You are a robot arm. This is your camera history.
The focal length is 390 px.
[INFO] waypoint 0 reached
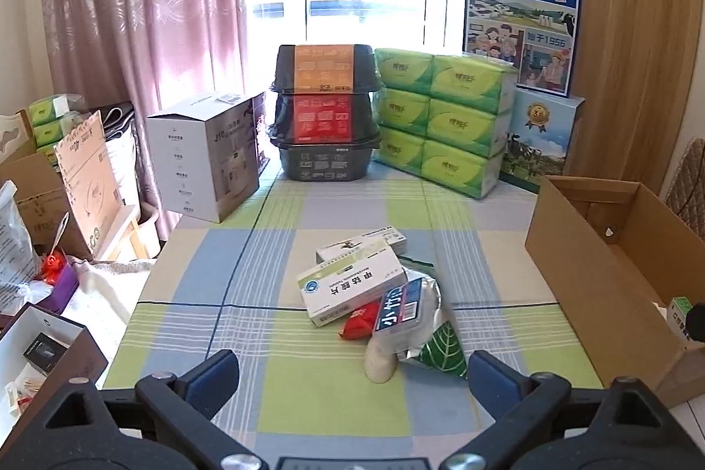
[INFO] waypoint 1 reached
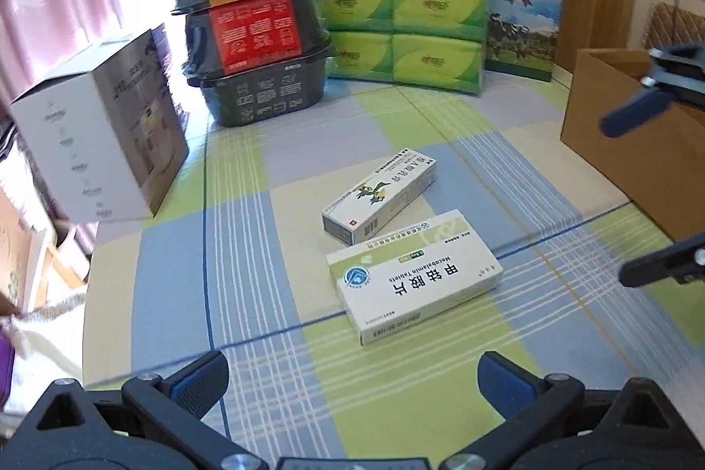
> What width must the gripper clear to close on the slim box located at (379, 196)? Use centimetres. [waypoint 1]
4.3 cm
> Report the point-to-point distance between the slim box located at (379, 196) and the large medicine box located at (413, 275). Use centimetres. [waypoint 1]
8.8 cm
